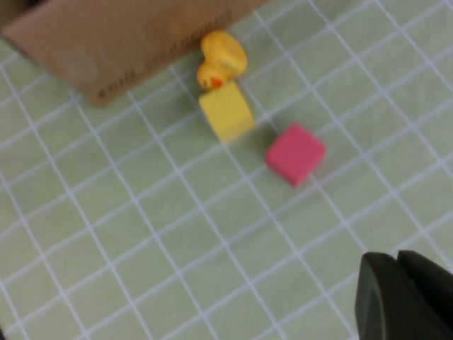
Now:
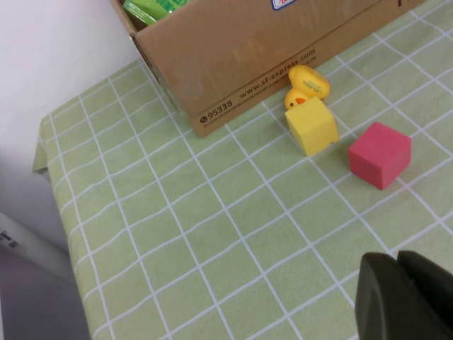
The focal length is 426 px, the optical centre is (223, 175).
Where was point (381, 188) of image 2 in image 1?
[294, 185]
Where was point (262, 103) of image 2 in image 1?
[171, 68]
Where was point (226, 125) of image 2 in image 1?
[129, 93]
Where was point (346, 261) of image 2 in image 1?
[257, 261]
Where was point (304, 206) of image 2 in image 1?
[217, 200]
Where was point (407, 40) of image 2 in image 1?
[330, 0]
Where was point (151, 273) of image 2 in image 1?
[58, 271]
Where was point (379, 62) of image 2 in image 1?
[298, 26]
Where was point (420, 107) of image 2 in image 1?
[335, 91]
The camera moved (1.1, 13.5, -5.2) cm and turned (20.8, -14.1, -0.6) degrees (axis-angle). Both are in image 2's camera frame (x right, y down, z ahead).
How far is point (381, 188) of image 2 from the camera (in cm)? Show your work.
Same point in image 1: (294, 185)
Lens distortion: small
Corrected for the turn = (294, 185) rotated by (-20.8, 14.1, 0.6) degrees = (420, 358)
Shift in y = 358 − 188 = 170 px
Pixels from centre = 358 − 175 = 183 px
Depth = (focal length × move down − pixels from centre × move ahead) / shift = (426 × 13.5 − 183 × (-5.2)) / 170 = (5751 − (-951.6)) / 170 = 6702.6 / 170 = 39.4 cm
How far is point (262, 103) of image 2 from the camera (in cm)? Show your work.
Same point in image 1: (171, 68)
Lens distortion: small
Corrected for the turn = (171, 68) rotated by (-20.8, 14.1, 0.6) degrees = (278, 226)
Shift in y = 226 − 103 = 123 px
Pixels from centre = 226 − 175 = 51 px
Depth = (focal length × move down − pixels from centre × move ahead) / shift = (426 × 13.5 − 51 × (-5.2)) / 123 = (5751 − (-265.2)) / 123 = 6016.2 / 123 = 48.9 cm
